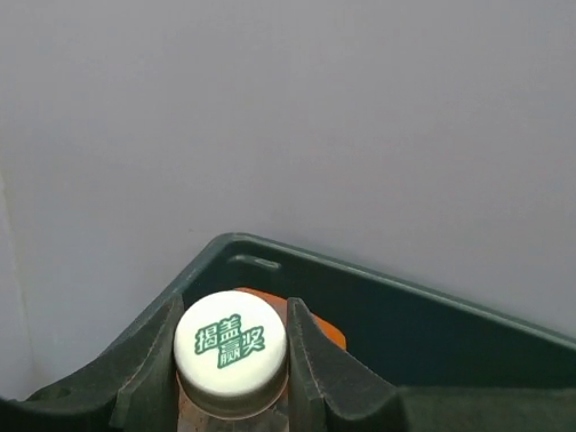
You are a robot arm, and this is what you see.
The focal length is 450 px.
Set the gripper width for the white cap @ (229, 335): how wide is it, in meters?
0.024 meters.
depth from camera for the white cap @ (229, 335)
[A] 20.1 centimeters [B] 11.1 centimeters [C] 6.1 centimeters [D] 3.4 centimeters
[B] 11.1 centimeters
